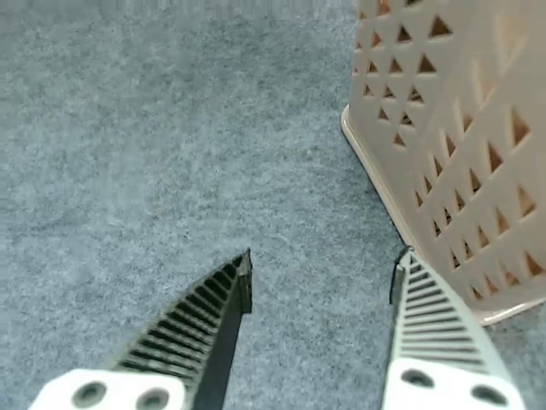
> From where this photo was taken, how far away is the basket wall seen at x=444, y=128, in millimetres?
About 133 mm.
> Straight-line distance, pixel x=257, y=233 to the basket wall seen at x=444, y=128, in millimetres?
About 115 mm.
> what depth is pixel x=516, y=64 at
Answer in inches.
About 3.7 in.
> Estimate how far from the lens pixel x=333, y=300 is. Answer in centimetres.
About 19.7 cm.
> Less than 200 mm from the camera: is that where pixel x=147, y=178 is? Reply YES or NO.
NO.
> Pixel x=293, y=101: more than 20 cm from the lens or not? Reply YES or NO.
YES.
